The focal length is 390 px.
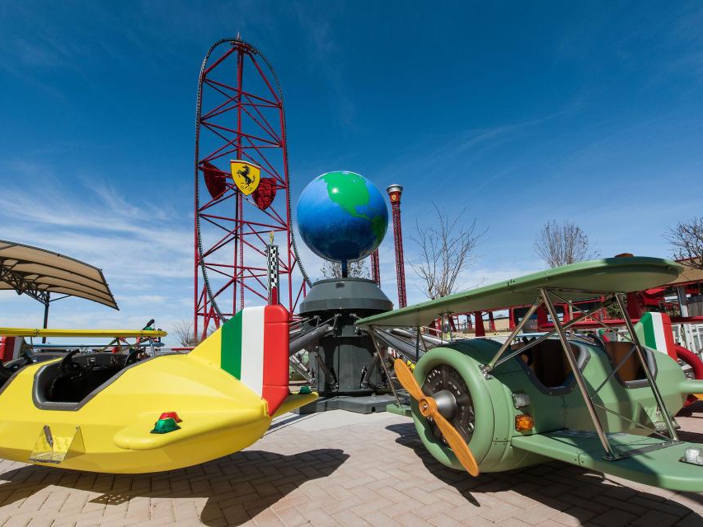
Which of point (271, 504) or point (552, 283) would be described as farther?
point (271, 504)

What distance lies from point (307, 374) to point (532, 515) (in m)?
9.53

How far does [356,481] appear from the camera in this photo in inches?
188

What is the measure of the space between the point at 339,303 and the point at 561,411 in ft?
21.4

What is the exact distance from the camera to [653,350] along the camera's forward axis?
17.7 ft

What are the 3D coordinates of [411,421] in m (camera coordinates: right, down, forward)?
(1.27, 3.32, 8.22)

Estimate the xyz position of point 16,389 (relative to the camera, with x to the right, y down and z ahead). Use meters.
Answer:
(-4.12, 1.55, 4.99)

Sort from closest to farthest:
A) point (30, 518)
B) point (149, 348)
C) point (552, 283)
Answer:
point (552, 283) < point (30, 518) < point (149, 348)

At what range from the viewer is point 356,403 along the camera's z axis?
944 cm

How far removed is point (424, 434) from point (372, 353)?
581cm

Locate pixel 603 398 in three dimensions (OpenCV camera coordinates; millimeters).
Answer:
(2837, 1516, 4306)

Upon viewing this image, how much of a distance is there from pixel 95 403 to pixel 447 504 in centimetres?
382

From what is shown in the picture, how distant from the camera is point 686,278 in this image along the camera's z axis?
26.1m

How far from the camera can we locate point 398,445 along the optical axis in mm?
6311

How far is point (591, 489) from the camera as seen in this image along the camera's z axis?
415 centimetres

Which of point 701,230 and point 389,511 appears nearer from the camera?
point 389,511

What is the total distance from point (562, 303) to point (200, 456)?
12.4 ft

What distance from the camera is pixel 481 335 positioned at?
1329cm

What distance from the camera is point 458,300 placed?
4.35 meters

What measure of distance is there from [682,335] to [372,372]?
9630 millimetres

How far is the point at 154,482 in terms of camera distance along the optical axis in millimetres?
4994

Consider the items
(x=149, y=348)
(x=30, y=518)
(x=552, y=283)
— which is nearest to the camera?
(x=552, y=283)

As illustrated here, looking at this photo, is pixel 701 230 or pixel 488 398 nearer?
pixel 488 398
